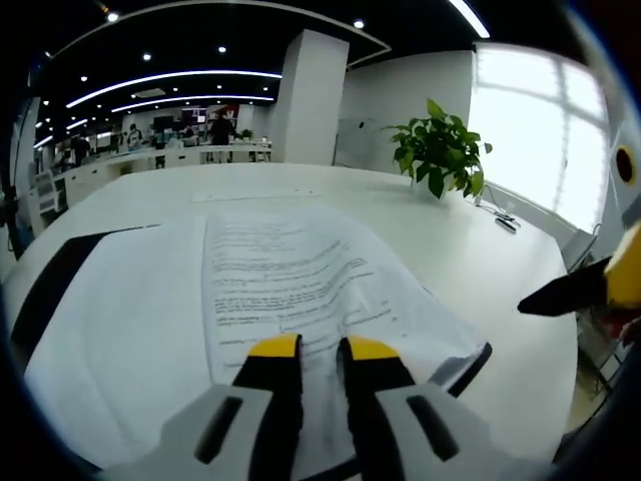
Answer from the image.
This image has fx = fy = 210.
What depth would a depth sensor at the camera report for pixel (177, 158)? [feet]
=> Around 5.4 ft.
Pixel (144, 286) from pixel (411, 116), distance? [feet]
=> Somewhere around 10.0 ft.
How far is pixel (351, 89) from where the picture was taken? [feet]
=> It's about 10.5 ft away.
